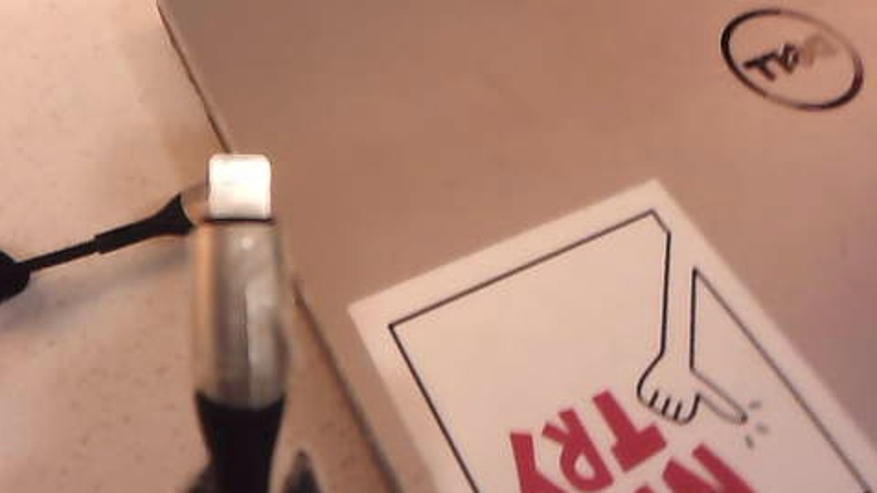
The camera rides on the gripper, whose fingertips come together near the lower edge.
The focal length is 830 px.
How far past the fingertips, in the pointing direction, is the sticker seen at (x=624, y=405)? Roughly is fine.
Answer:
About 7 centimetres.
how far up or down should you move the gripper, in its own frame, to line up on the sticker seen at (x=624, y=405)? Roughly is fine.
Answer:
Down by 6 centimetres.
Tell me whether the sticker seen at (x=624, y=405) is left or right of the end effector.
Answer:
Right.
